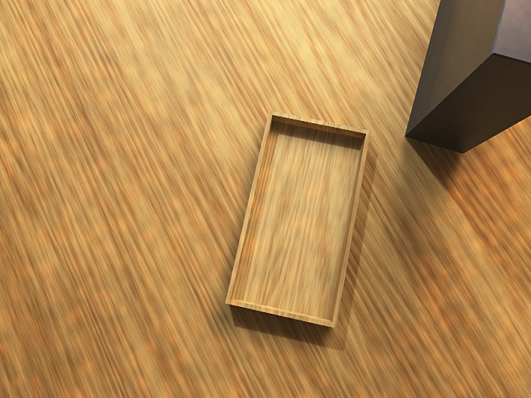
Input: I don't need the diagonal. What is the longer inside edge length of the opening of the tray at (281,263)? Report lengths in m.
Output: around 0.148 meters
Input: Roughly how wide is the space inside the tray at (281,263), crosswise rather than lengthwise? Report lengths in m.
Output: around 0.077 meters
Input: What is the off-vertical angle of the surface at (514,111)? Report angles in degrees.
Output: around 0 degrees
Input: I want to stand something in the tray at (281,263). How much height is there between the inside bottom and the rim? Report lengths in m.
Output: around 0.013 meters
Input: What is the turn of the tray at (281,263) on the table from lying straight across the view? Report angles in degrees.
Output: around 78 degrees
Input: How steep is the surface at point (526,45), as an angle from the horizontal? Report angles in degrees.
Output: around 0 degrees
